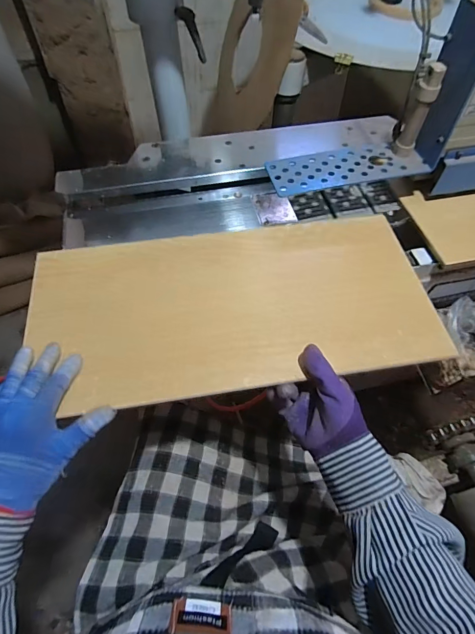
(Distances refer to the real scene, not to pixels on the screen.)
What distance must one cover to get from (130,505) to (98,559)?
0.237 ft

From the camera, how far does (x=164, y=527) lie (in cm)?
50.0

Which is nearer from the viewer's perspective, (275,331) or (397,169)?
(275,331)

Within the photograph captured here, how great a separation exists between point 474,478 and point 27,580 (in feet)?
3.633

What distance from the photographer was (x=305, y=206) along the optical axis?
1.969ft

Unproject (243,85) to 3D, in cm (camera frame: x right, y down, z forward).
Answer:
(1.9, -71.8, 117.0)

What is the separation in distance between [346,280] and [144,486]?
0.400m

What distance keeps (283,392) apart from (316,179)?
310 millimetres

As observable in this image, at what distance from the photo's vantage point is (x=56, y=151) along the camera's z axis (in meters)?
2.113

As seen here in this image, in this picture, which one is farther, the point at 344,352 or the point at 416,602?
the point at 344,352

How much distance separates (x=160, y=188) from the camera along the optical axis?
61.2 centimetres

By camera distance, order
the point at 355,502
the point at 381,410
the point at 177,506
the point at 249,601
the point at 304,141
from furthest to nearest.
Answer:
the point at 381,410 > the point at 304,141 > the point at 177,506 > the point at 355,502 > the point at 249,601

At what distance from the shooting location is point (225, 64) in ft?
4.220

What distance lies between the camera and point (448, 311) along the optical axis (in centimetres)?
59.8

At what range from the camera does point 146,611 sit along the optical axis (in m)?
0.282

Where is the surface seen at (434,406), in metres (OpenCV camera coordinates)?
(0.725, 0.329, 1.389)

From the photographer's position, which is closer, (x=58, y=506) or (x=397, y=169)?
(x=397, y=169)

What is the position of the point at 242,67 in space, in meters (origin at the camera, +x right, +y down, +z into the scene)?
(0.016, -0.762, 1.156)

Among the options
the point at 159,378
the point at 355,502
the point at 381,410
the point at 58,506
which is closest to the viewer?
the point at 355,502

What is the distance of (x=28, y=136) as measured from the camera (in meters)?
1.702

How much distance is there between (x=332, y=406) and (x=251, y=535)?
28.3cm

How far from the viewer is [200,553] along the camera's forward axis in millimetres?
498

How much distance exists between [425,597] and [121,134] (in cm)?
213.8
